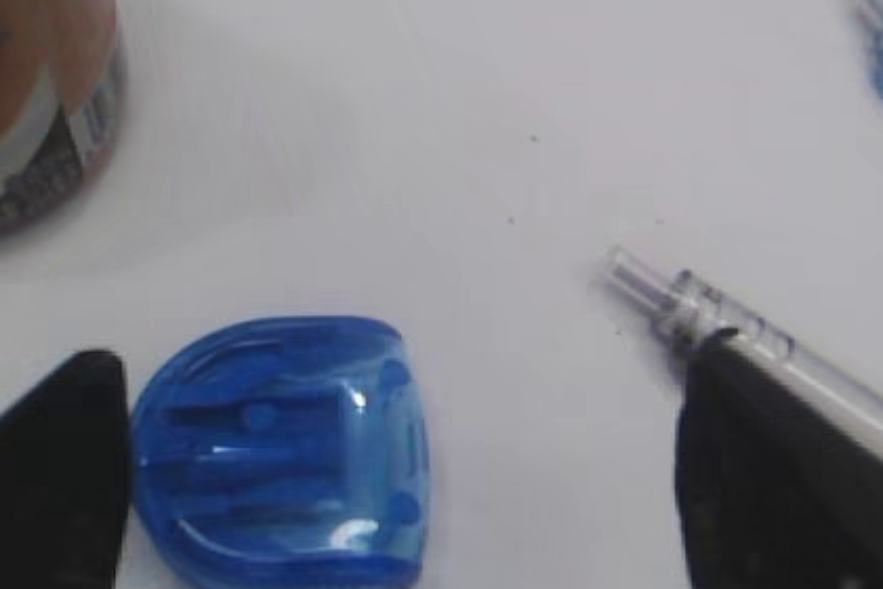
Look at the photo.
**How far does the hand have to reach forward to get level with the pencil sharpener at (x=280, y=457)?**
Around 13 millimeters

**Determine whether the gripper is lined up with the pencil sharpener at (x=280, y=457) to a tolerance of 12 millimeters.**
No

